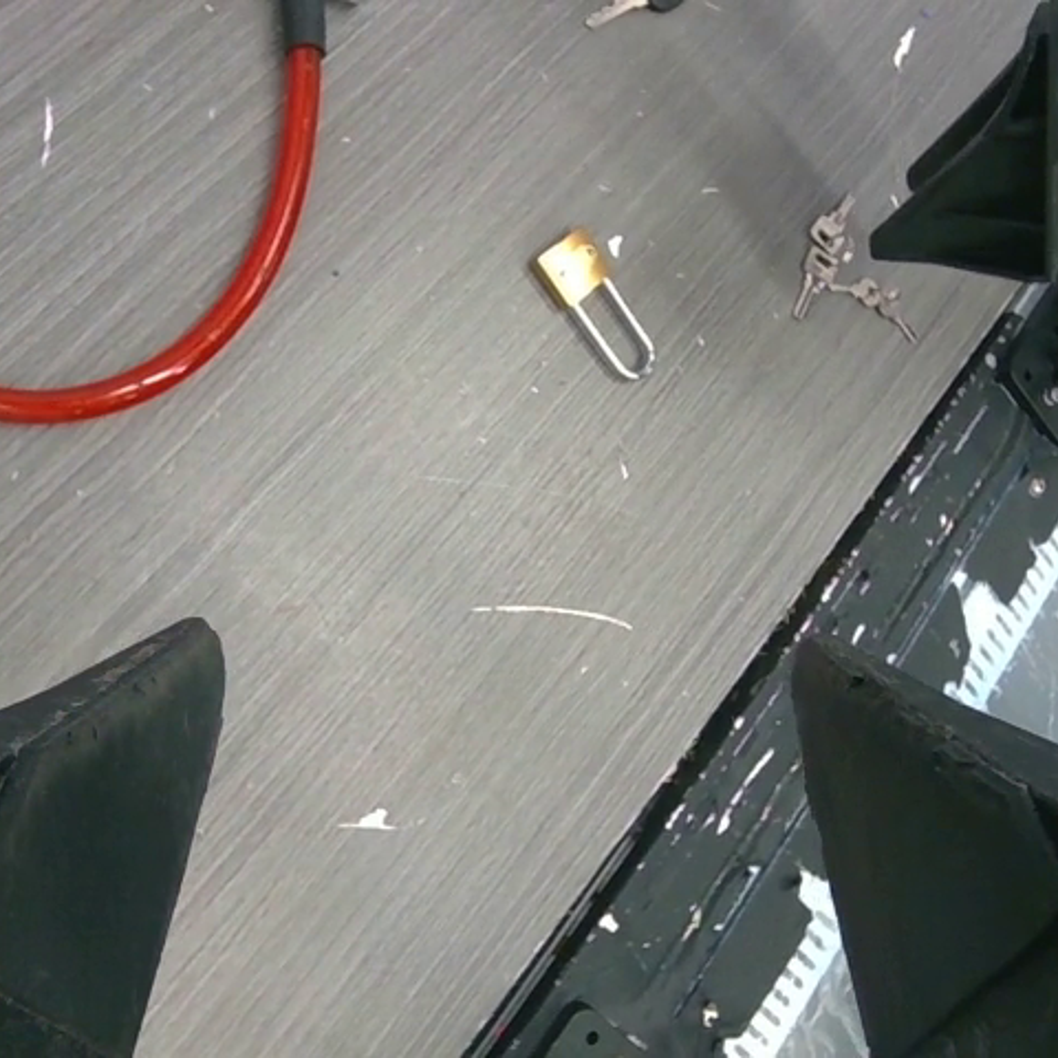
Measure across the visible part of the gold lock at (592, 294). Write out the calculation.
True size ≈ 7.3 cm
Edges: (558, 243), (644, 373)
Apparent size = √((644 - 558)² + (373 - 243)²) = 156 px
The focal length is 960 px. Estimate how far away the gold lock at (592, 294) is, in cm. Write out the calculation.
Depth = focal length · true size / apparent size = 960 · 7.3 / 156 = 44.9 cm
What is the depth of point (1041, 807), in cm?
7.9
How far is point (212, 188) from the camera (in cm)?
37.3
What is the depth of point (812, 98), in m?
0.500
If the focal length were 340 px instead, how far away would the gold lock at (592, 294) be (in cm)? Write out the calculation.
Depth = focal length · true size / apparent size = 340 · 7.3 / 156 = 15.9 cm
